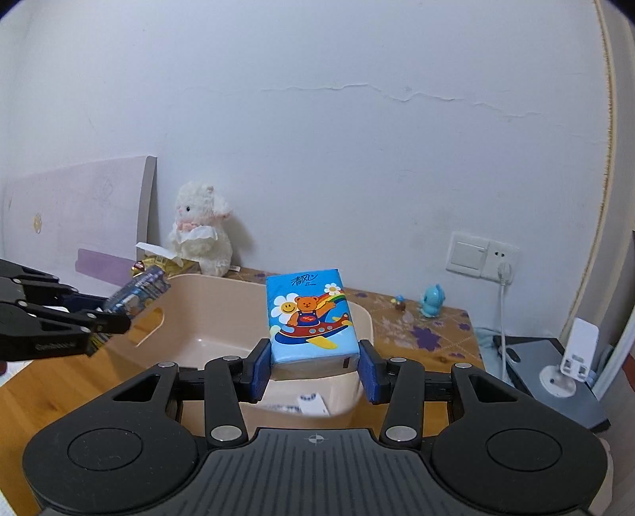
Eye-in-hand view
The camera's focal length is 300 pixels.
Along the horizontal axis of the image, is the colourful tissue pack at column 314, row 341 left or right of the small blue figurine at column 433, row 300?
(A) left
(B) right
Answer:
(A)
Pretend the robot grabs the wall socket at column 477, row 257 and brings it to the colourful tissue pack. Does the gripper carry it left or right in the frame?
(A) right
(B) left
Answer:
(B)
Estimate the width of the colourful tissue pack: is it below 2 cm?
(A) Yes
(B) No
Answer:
(B)
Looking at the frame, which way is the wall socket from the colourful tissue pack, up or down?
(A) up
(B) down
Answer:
(A)
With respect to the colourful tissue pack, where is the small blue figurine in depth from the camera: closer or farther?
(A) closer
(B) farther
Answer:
(B)
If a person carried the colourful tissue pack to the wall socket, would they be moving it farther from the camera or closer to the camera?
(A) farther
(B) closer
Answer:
(A)
